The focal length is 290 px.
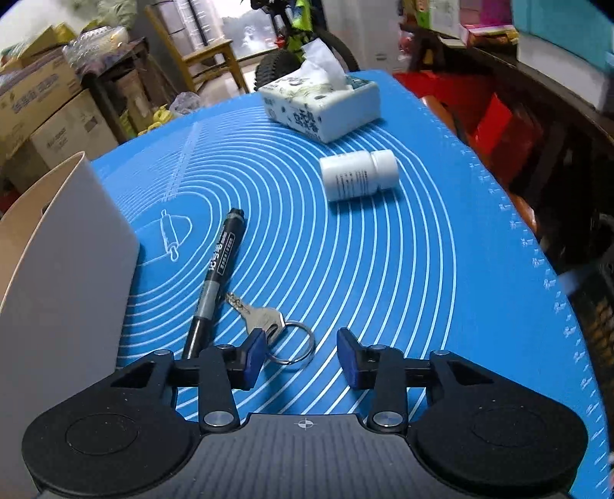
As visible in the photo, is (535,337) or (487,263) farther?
(487,263)

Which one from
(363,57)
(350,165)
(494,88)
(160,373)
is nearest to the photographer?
(160,373)

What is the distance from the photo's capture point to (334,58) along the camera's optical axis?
0.247 metres

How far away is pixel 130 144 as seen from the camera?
0.471m

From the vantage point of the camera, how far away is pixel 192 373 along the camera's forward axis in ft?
0.279

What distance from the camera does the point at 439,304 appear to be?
168 mm

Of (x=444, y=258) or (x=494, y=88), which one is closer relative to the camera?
(x=444, y=258)

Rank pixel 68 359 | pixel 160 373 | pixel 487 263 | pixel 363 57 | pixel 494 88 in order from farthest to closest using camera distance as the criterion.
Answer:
pixel 363 57
pixel 494 88
pixel 487 263
pixel 68 359
pixel 160 373

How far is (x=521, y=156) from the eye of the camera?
0.532m

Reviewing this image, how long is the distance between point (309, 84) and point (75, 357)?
1.118 ft

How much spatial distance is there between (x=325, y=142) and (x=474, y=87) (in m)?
0.771

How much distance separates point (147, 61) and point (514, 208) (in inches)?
79.18

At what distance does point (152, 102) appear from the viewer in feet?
4.382

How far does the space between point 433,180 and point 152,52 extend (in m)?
2.051

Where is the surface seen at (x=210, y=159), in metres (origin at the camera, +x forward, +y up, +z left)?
(0.334, 0.140, 0.119)

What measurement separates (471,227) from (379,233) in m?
0.075

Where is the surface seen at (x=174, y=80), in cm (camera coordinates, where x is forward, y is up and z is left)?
(153.9, 132.3, 91.2)

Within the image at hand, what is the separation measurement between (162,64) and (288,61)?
5.060 ft

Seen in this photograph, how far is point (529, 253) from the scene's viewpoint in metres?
0.170

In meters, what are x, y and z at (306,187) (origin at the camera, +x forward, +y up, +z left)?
(0.258, 0.076, -0.002)

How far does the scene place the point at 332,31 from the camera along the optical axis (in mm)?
1240

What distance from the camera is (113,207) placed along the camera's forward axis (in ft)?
0.700

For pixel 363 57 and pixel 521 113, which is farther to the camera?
pixel 363 57
